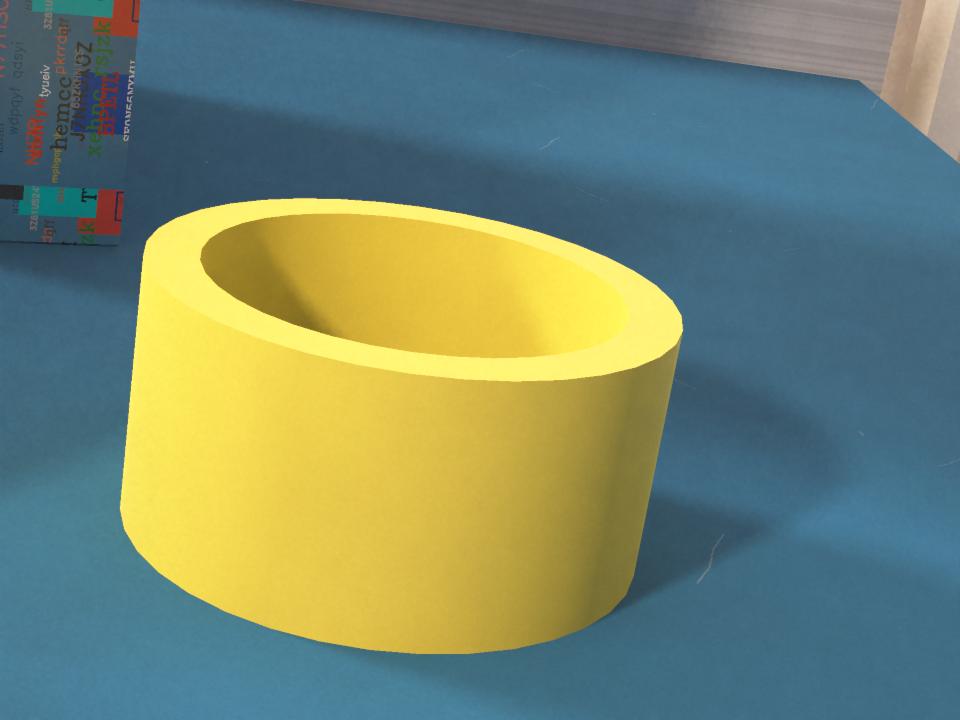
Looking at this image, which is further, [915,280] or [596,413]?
[915,280]

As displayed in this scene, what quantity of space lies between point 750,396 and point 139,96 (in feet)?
0.92

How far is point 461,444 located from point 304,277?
3.30 inches

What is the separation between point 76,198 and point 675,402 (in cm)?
15.9

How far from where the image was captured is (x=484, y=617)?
29.7cm

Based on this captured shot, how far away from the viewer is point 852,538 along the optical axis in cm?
36.5

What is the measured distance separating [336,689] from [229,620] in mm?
25

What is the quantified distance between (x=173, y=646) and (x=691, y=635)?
9.0 cm

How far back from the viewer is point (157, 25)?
2.447ft

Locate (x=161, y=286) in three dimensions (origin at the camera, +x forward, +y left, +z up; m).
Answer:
(0.299, 0.052, 0.012)

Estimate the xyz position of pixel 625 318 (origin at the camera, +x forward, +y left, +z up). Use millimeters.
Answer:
(327, -26, 7)

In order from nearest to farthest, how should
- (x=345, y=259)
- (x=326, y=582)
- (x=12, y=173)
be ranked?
(x=326, y=582) → (x=345, y=259) → (x=12, y=173)

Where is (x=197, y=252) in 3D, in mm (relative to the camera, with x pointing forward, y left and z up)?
(318, 49, 19)

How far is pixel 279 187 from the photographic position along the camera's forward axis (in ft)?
1.79

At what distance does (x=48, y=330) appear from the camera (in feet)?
1.33

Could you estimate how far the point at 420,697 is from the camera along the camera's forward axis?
28.3 centimetres

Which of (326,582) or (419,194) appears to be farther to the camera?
(419,194)

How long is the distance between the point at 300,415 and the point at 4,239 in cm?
20.0

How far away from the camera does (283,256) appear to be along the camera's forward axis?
0.35 metres

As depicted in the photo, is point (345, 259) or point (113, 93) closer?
point (345, 259)

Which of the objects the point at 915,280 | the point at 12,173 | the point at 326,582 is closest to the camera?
the point at 326,582

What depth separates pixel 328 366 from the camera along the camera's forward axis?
28.0cm

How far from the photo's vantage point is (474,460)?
28.5 cm
